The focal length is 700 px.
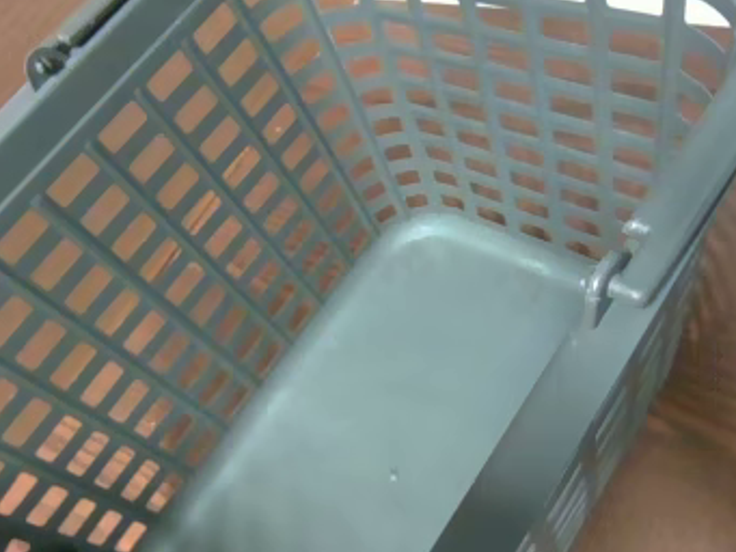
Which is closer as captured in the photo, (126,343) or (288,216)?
(126,343)

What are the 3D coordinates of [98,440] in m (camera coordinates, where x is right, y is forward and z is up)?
(-0.160, 0.421, -0.099)

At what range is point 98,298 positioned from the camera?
1.234ft

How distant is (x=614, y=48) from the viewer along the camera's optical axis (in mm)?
327

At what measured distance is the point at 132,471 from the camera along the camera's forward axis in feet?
1.429

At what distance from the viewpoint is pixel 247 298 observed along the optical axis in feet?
1.481

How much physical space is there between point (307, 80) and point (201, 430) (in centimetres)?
23.3

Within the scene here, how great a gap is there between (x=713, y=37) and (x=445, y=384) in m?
0.261

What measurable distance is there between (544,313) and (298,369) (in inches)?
6.92

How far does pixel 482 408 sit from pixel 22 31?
0.390 meters

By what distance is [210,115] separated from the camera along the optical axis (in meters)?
0.387

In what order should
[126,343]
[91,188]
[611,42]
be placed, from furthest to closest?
[126,343] → [91,188] → [611,42]

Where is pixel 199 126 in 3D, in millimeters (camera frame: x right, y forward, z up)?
(-89, 384, 79)

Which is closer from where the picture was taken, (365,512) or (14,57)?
(365,512)

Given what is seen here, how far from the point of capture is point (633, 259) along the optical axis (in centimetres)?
16.5

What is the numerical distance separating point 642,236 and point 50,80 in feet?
0.900

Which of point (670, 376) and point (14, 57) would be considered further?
point (14, 57)

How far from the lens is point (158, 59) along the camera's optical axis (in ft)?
1.179

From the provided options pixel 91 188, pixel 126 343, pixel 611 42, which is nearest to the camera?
pixel 611 42

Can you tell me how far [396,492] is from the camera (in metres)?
0.432

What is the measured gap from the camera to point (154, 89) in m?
0.366

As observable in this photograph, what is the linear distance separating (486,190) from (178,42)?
0.216m

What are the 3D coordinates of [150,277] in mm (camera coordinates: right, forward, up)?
(-122, 403, -1)
